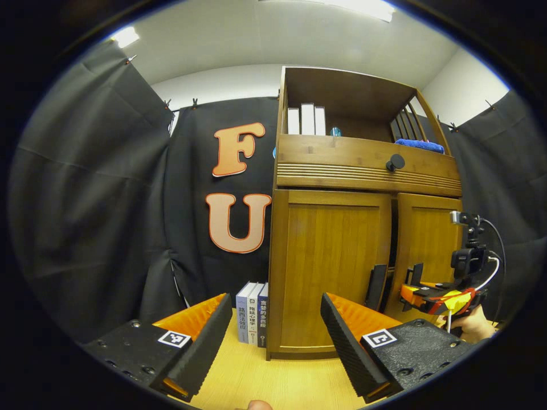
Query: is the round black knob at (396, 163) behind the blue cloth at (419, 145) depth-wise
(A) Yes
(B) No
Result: B
